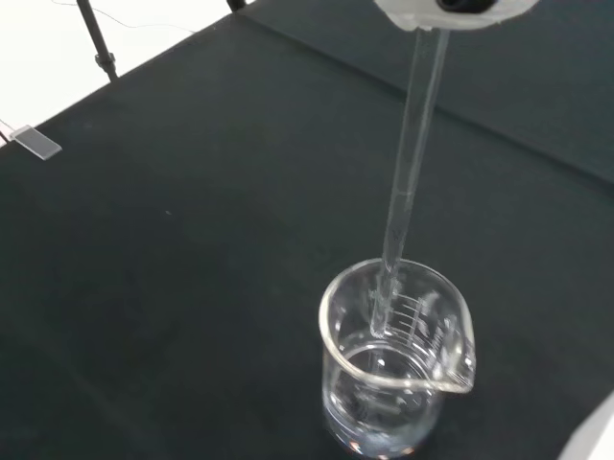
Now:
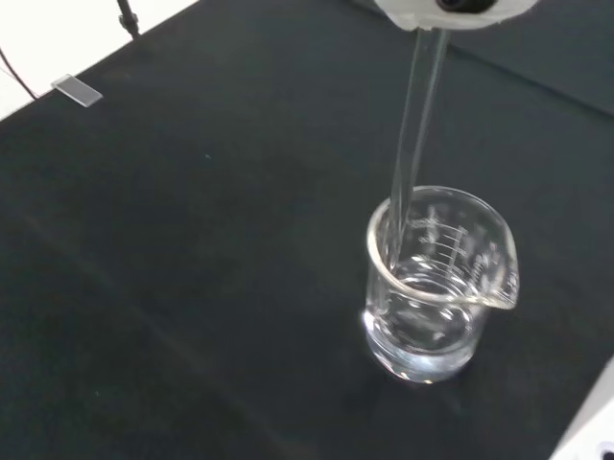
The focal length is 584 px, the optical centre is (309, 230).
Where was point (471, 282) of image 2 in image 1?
[432, 351]
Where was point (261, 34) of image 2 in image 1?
[227, 84]
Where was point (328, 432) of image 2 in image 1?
out of view
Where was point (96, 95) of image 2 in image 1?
[55, 147]
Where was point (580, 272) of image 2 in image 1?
[547, 336]
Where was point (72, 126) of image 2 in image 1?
[28, 180]
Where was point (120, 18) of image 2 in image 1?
[96, 58]
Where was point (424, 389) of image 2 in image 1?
out of view
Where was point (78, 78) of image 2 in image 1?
[37, 129]
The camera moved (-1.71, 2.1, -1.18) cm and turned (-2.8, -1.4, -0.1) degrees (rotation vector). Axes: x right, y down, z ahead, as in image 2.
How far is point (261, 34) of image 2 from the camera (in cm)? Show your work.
Same point in image 1: (227, 84)
Lens distortion: small
With the camera's turn undone = (227, 84) rotated by (2.8, 1.4, 0.1) degrees = (241, 54)
Parallax in x = 241 - 261 = -20 px
Pixels from centre = 241 - 309 = -68 px
Depth = (focal length · move right - pixels from centre · move ahead) / parallax = (584 · (-1.71) - (-68) · (-1.18)) / (-20) = (-998.64 - 80.24) / (-20) = -1078.88 / (-20) = 53.9 cm
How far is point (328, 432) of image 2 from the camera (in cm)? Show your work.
Same point in image 1: out of view, so can't triangulate
Estimated depth ≈ 31.8 cm
